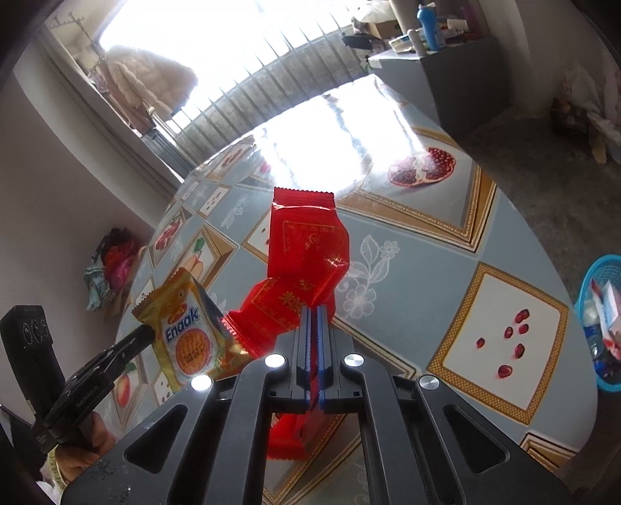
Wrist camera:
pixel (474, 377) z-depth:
86 millimetres
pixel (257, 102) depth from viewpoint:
1918 millimetres
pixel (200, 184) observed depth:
483 millimetres
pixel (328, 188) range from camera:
223 millimetres
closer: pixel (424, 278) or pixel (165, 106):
pixel (424, 278)
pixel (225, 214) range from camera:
313 millimetres
